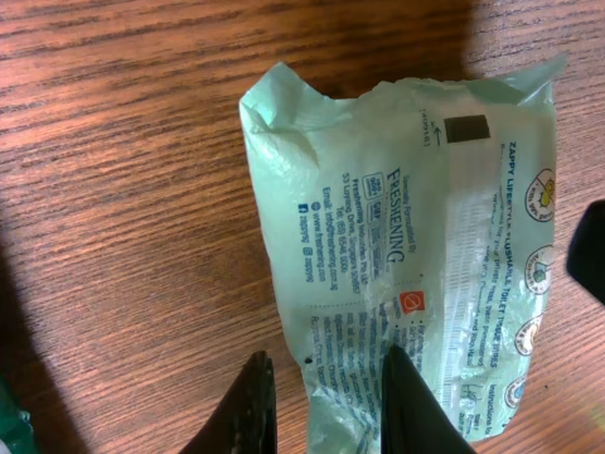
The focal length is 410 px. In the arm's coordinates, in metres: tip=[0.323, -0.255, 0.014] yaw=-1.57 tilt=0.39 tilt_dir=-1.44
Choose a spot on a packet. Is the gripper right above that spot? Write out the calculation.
Packet: at (402, 174)
Where the gripper would land: (335, 373)
Offset right in the image ≈ 0.011 m
Offset up in the image ≈ 0.048 m
Image right, in the arm's axes = (cos(yaw), sin(yaw)) = (cos(-1.57), sin(-1.57)) = (0.001, -1.000)
Image up, in the arm's axes = (-sin(yaw), cos(yaw)) = (1.000, 0.001)
Move = offset right × image right + offset up × image up = 0.011 × (0.001, -1.000) + 0.048 × (1.000, 0.001) = (0.048, -0.011) m
Target = tip + move = (0.323, -0.255) + (0.048, -0.011) = (0.371, -0.266) m
Length of the move = √(0.048² + (-0.011)²) = 0.049 m
Lined up (within 0.02 m)? 0.049 ≥ 0.02, so no
